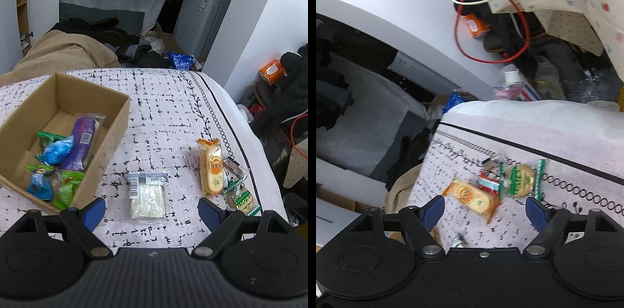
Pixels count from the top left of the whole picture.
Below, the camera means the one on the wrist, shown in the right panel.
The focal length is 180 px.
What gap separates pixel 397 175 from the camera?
1593 mm

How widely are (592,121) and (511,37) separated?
0.47m

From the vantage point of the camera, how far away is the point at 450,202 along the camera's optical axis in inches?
15.27

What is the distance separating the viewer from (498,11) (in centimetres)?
21.1

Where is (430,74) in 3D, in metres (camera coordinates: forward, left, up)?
(1.226, 0.308, 0.598)

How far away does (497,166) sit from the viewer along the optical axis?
31.1cm

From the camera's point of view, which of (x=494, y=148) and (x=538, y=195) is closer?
(x=538, y=195)

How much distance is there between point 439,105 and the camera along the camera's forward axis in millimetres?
1815

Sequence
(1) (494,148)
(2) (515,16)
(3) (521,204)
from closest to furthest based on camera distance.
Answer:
(3) (521,204), (1) (494,148), (2) (515,16)

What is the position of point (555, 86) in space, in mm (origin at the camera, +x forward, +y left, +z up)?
(659, -360, 295)

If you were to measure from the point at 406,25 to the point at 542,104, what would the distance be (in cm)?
69.1

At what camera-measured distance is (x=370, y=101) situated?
165.2 centimetres

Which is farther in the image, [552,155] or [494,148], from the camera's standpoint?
[494,148]

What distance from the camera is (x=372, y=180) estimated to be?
1.69 metres

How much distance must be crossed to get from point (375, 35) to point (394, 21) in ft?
0.72

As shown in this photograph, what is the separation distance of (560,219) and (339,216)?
1.66 m

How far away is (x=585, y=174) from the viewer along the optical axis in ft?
0.60
